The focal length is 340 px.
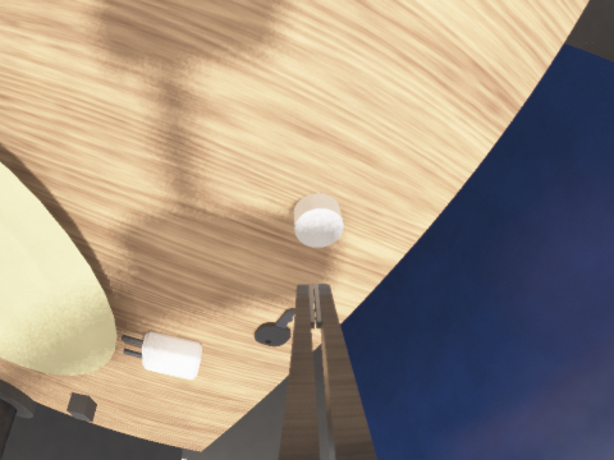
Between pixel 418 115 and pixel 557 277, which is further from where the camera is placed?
pixel 557 277

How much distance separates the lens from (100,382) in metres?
0.265

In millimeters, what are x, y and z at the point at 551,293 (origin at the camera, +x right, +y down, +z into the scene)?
(272, 69, 310)

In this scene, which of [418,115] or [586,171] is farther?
[586,171]

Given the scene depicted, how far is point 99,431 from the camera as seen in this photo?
50.0 centimetres

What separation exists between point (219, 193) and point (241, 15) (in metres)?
0.077

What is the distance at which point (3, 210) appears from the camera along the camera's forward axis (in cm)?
13.2

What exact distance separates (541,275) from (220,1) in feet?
1.315

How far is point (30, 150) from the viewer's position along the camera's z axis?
0.125 meters

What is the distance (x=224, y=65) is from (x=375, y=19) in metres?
0.059

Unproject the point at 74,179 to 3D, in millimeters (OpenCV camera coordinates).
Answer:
(-111, -24, 138)

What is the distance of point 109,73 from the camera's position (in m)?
0.111

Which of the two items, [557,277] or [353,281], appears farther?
[557,277]

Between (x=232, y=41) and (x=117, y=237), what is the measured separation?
0.114 metres

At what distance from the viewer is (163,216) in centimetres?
15.6

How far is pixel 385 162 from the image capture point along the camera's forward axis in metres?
0.146

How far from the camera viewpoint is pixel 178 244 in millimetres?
167
